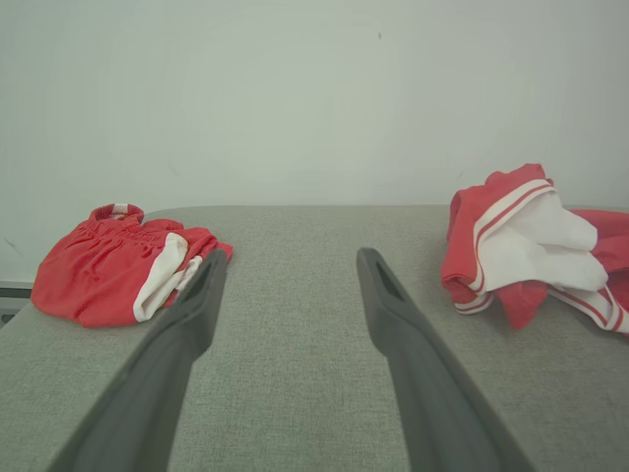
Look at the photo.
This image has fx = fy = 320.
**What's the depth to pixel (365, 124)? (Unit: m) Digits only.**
0.623

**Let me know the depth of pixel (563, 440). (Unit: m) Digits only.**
0.188

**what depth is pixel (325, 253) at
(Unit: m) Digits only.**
0.361

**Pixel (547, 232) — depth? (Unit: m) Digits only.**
0.287

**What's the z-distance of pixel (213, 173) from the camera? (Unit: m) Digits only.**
0.655

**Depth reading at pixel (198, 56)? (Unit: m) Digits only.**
0.569

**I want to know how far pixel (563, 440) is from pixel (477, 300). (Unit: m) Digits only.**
0.103

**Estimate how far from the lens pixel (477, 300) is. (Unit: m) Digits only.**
0.259

